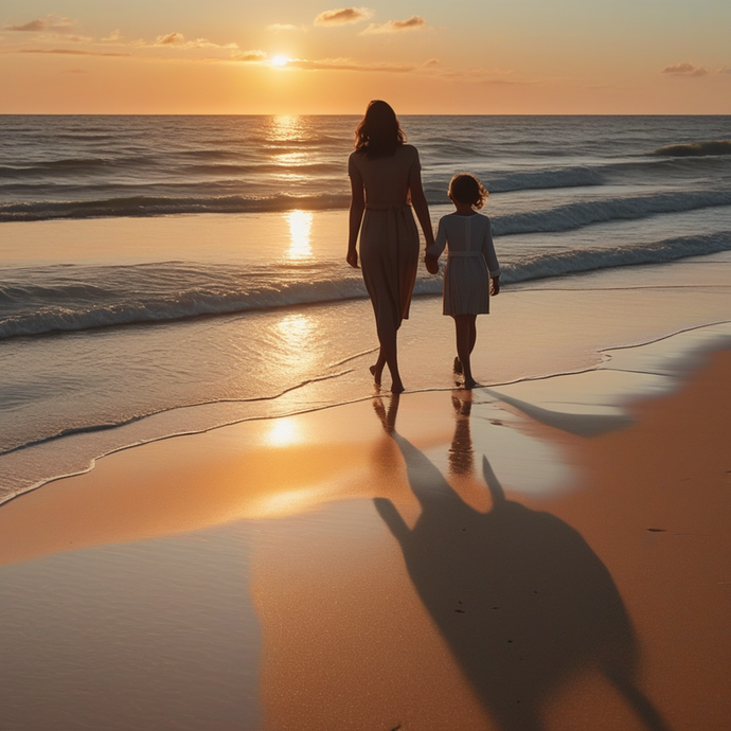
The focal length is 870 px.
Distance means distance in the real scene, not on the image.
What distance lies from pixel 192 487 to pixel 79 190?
69.3 ft

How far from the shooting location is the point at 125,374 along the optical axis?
6.35 metres

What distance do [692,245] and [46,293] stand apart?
32.7 feet

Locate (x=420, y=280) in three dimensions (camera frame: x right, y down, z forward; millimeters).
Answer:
(654, -1023, 10477)

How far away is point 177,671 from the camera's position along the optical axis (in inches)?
102

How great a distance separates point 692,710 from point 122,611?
5.91 ft

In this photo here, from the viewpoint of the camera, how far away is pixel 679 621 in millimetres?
2807

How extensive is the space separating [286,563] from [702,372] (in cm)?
424

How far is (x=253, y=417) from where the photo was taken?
5.32 metres

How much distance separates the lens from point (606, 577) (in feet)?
10.3

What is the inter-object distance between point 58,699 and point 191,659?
39 centimetres

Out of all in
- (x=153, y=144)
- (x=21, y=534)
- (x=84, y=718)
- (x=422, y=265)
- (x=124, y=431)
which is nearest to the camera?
(x=84, y=718)

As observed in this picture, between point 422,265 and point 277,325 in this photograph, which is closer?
point 277,325

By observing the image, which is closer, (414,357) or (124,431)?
(124,431)

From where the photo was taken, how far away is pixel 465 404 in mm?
5594

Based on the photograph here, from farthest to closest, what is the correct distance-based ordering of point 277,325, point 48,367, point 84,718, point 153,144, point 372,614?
point 153,144, point 277,325, point 48,367, point 372,614, point 84,718

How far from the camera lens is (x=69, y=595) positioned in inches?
121

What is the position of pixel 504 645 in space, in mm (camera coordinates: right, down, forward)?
(429, 863, 2689)

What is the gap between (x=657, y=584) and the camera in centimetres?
306

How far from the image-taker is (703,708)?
2.37 m

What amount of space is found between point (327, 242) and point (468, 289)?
8.04 meters

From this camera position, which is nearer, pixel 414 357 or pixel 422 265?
pixel 414 357

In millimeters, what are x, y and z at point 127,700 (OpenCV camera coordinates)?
(-669, 942, 2455)
